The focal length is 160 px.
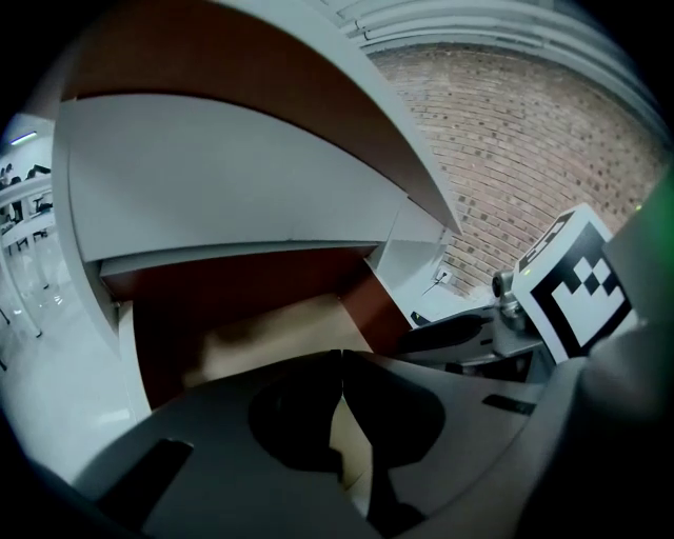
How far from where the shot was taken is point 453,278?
1.004 m

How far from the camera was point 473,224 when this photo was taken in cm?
85.5

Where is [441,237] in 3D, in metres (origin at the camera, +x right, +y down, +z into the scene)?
(0.446, -0.144, 0.617)

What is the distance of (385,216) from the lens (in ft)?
0.690

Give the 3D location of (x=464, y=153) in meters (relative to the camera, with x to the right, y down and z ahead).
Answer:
(0.856, -0.802, 0.768)

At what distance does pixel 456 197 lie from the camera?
88.9 centimetres

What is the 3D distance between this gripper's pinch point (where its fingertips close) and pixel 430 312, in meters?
1.202

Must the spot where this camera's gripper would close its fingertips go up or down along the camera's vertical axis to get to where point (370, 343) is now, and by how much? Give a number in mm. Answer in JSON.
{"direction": "down", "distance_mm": 90}

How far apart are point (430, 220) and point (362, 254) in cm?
26.7

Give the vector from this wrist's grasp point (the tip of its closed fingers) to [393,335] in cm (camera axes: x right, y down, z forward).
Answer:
(8.3, 5.7, 14.1)

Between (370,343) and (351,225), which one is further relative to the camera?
(370,343)

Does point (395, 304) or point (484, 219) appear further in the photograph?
point (484, 219)

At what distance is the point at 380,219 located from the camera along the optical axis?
206 mm

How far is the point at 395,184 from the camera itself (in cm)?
18.3

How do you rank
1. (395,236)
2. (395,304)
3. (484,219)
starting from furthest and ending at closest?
(484,219), (395,236), (395,304)

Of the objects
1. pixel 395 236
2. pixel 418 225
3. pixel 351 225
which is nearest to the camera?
pixel 351 225

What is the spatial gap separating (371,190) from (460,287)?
46.70 inches

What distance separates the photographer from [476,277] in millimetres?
894

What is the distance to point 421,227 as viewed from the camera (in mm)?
365

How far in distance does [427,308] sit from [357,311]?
1024mm

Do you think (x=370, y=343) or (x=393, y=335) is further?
(x=370, y=343)

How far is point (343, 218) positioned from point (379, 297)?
0.527ft

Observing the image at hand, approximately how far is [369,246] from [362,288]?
0.262ft

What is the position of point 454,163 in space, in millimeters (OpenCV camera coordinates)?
(795, -740, 837)

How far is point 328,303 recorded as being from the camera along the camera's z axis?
1.037ft

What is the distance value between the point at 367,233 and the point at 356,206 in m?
0.047
